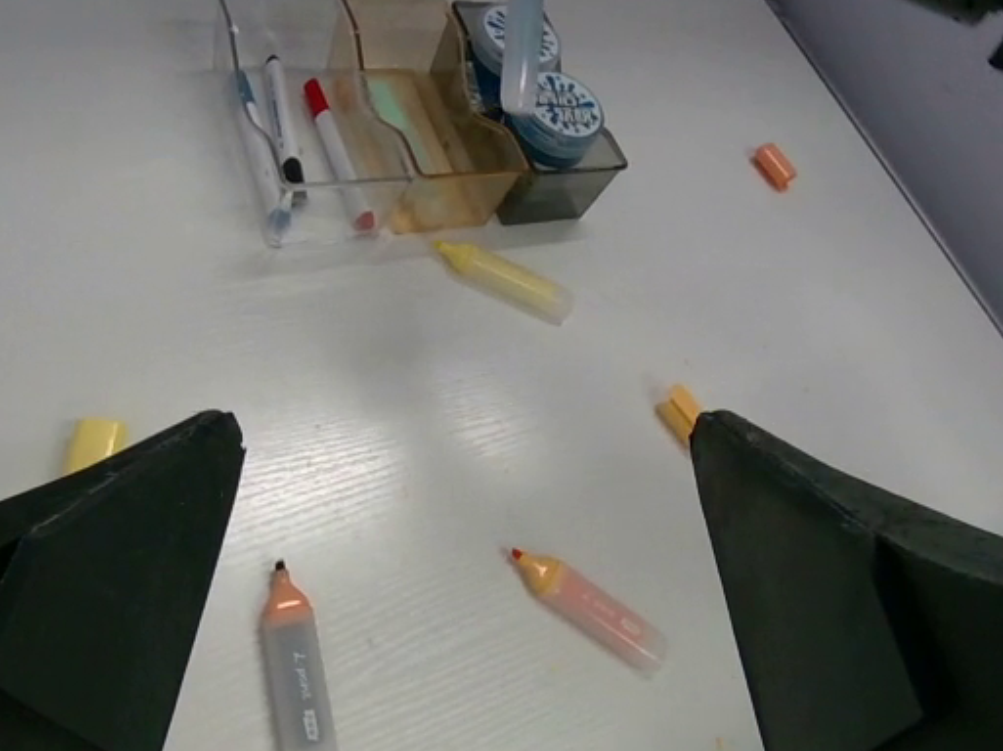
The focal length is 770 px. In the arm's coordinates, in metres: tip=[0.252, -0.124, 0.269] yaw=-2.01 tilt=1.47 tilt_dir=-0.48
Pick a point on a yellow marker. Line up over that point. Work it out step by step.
Yellow marker: pixel (501, 278)
Spot straight below the gripper: (279, 656)
Gap right in the image ~ 0.108 m
Gap up in the image ~ 0.243 m
Image right, in the arm's axes = (cos(yaw), sin(yaw)) = (cos(-2.01), sin(-2.01)) = (-0.425, -0.905)
Image up, in the arm's axes = (-sin(yaw), cos(yaw)) = (0.905, -0.425)
Move = gap right * image right + gap up * image up = 0.108 * (-0.425, -0.905) + 0.243 * (0.905, -0.425) = (0.174, -0.201) m
New position = tip + move = (0.252, -0.124) + (0.174, -0.201) = (0.426, -0.325) m
Length of the move = sqrt(0.174**2 + (-0.201)**2) = 0.266 m
Lined up already (within 0.02 m)? 0.266 >= 0.02, so no
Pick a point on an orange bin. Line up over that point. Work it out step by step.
Orange bin: pixel (376, 8)
Spot straight below the gripper: (279, 656)
Gap right in the image ~ -0.005 m, ignoring height (the point only appears right of the landing spot because of the viewpoint)
Gap up in the image ~ 0.399 m
Image right, in the arm's axes = (cos(yaw), sin(yaw)) = (cos(-2.01), sin(-2.01)) = (-0.425, -0.905)
Image up, in the arm's axes = (-sin(yaw), cos(yaw)) = (0.905, -0.425)
Move = gap right * image right + gap up * image up = -0.005 * (-0.425, -0.905) + 0.399 * (0.905, -0.425) = (0.363, -0.165) m
New position = tip + move = (0.252, -0.124) + (0.363, -0.165) = (0.615, -0.289) m
Length of the move = sqrt(0.363**2 + (-0.165)**2) = 0.399 m
Lined up already (within 0.02 m)? 0.399 >= 0.02, so no
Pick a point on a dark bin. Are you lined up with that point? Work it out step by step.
Dark bin: pixel (583, 198)
Spot straight below the gripper: (279, 656)
Gap right in the image ~ 0.166 m
Gap up in the image ~ 0.320 m
Image right, in the arm's axes = (cos(yaw), sin(yaw)) = (cos(-2.01), sin(-2.01)) = (-0.425, -0.905)
Image up, in the arm's axes = (-sin(yaw), cos(yaw)) = (0.905, -0.425)
Move = gap right * image right + gap up * image up = 0.166 * (-0.425, -0.905) + 0.320 * (0.905, -0.425) = (0.219, -0.286) m
New position = tip + move = (0.252, -0.124) + (0.219, -0.286) = (0.471, -0.410) m
Length of the move = sqrt(0.219**2 + (-0.286)**2) = 0.360 m
Lined up (within 0.02 m)? 0.360 >= 0.02, so no
